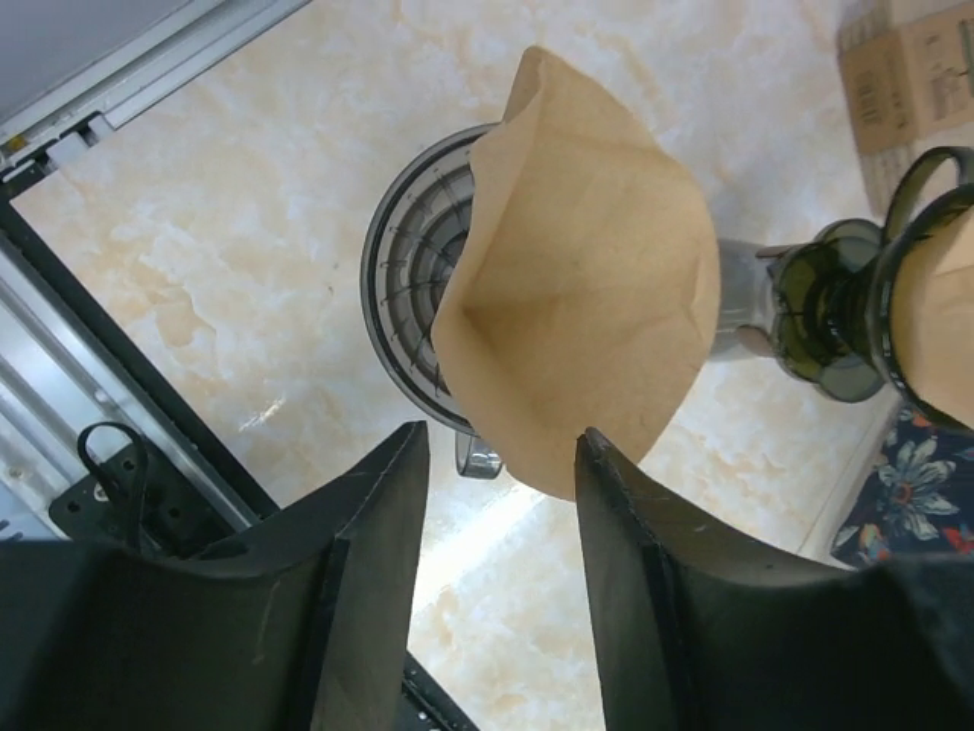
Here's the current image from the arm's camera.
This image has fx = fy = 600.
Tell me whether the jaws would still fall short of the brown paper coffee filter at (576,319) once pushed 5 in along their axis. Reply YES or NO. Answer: NO
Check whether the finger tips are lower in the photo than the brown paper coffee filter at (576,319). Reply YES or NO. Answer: YES
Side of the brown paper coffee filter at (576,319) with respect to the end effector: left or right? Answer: right
